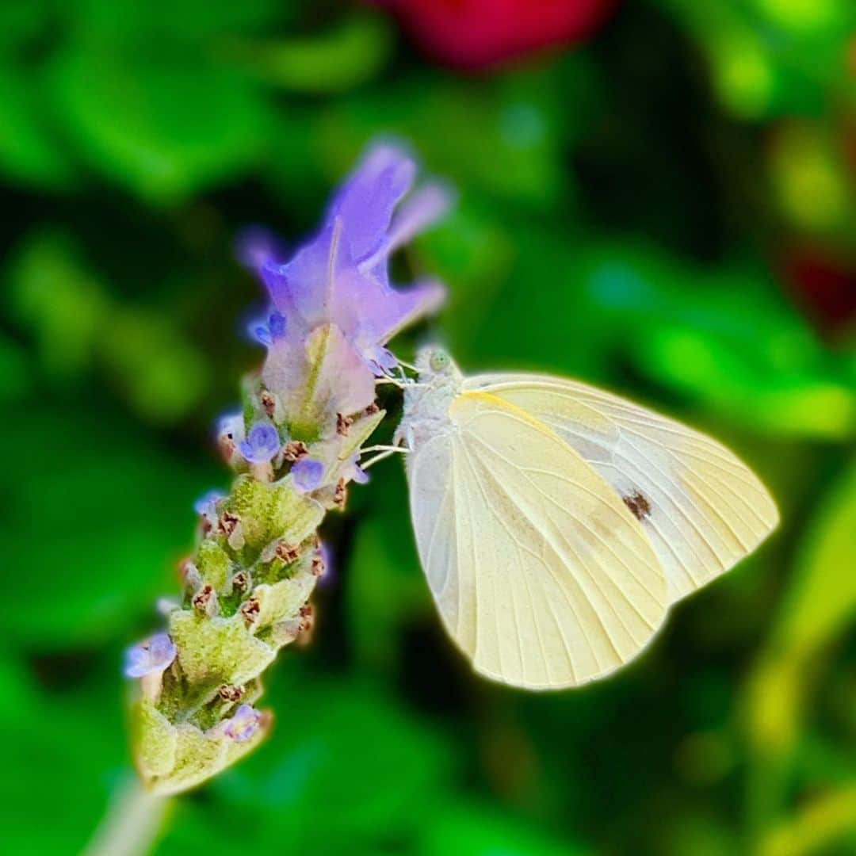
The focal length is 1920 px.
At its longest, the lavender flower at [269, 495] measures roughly 4.8 centimeters.
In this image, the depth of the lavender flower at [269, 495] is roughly 13.2 centimeters.
